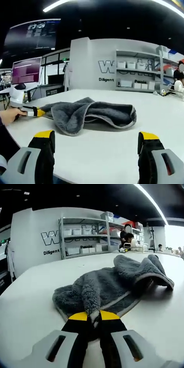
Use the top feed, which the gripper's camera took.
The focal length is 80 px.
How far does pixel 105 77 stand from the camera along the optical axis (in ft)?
9.366

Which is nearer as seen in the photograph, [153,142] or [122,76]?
[153,142]

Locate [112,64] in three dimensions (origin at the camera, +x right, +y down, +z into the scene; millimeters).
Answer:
(740, -1002, 2726)

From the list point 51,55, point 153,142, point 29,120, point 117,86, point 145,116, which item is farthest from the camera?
point 51,55

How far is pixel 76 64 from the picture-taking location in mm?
2843

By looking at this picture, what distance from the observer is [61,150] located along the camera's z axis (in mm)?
147

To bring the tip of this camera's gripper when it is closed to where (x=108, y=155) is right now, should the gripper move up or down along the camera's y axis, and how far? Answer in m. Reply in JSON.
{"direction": "down", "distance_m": 0.080}

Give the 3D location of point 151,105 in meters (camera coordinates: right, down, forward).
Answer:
(0.434, 0.093, 0.475)

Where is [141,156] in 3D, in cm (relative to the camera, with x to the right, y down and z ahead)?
(5.0, 6.4, 5.0)

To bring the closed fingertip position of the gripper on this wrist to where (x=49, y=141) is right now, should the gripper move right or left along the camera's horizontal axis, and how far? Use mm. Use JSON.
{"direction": "left", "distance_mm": 65}

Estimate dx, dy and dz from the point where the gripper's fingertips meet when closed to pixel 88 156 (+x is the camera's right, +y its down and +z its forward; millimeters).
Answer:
(-26, 80, 13)

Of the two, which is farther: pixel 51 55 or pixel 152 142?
pixel 51 55

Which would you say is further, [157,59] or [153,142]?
[157,59]

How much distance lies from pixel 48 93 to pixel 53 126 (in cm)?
226.8

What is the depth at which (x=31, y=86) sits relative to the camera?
1.546ft

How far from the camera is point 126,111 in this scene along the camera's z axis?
27.5cm

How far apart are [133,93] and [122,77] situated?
1.901 meters

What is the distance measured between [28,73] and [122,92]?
3.712 feet

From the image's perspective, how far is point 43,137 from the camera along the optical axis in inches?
2.94

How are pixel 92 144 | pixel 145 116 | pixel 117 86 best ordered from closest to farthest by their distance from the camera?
pixel 92 144 < pixel 145 116 < pixel 117 86

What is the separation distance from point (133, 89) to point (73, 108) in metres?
2.379

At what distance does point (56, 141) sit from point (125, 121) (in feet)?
0.770

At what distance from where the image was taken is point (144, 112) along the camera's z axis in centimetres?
36.2

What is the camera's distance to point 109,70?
278.1cm

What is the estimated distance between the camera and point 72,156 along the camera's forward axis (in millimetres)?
133

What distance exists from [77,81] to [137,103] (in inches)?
102.70

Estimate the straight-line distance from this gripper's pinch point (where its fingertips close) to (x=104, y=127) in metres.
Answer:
0.152
